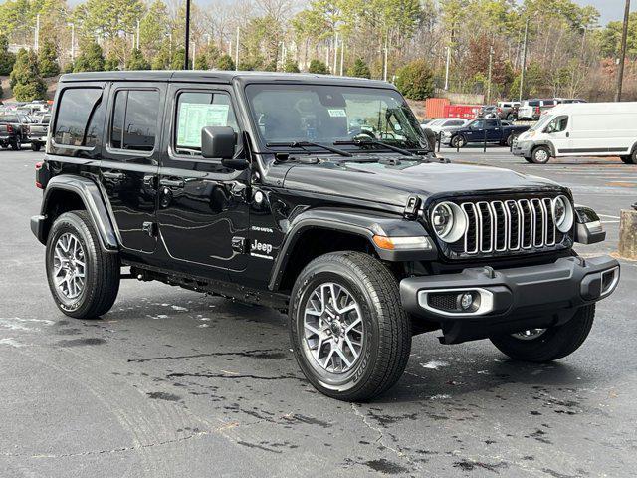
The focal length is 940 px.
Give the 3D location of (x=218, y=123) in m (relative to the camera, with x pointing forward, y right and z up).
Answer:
(6.61, -0.70, 0.80)

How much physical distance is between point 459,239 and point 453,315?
47 cm

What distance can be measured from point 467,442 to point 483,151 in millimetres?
40106

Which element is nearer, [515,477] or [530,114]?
[515,477]

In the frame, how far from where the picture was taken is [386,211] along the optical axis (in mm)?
5410

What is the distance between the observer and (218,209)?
6.46m

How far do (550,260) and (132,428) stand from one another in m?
2.73

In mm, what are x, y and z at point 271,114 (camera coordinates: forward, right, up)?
(6477, -324, 856)

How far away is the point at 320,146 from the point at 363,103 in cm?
72

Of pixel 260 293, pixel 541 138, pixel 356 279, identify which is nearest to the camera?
pixel 356 279

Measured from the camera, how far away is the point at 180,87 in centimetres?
690

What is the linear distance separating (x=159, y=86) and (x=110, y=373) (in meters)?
2.24

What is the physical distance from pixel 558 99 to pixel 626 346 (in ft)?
227

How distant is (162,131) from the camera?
701 centimetres

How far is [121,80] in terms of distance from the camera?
24.5 feet

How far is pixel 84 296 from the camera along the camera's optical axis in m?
7.58

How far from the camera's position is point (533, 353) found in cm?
658

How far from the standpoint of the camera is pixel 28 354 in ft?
21.7

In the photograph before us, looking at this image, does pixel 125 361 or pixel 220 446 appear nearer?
pixel 220 446

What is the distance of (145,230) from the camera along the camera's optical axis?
709 cm

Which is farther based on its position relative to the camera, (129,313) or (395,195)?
(129,313)

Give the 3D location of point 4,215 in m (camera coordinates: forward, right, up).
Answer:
(15.26, -5.07, 0.38)

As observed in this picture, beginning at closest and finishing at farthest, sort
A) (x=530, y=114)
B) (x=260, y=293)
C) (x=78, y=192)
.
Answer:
1. (x=260, y=293)
2. (x=78, y=192)
3. (x=530, y=114)
